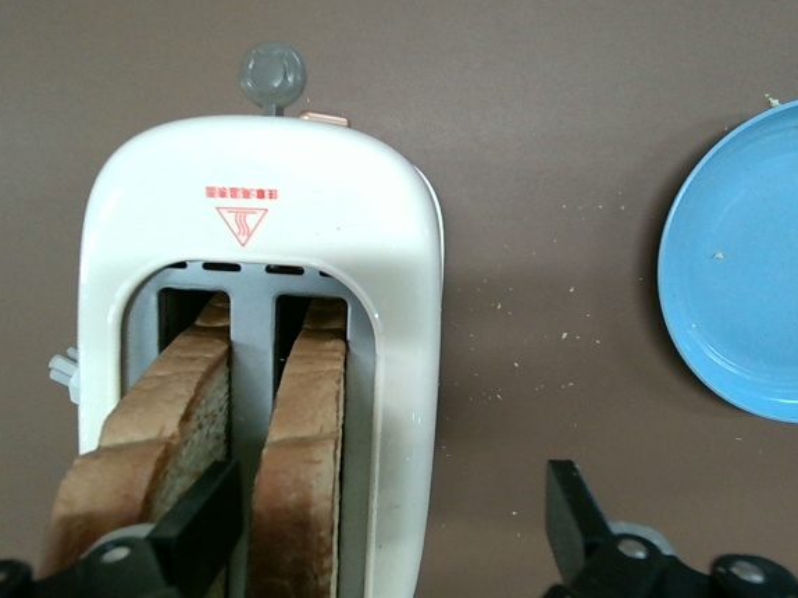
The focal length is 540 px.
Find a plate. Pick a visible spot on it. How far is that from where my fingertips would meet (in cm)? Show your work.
Where the fingertips would meet: at (395, 474), depth ≈ 16.4 cm
Plate: at (765, 237), depth ≈ 33.5 cm
Ahead = object depth - fingertip depth = 33.5 - 16.4 = 17.1 cm
Right of the fingertips ≈ 22.1 cm
Down from the fingertips ≈ -8.3 cm
Distance = √(ahead² + right² + down²) = √(17.1² + 22.1² + (-8.3)²) = 29.1 cm
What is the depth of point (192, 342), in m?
0.183
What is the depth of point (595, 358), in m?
0.352
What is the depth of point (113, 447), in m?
0.135
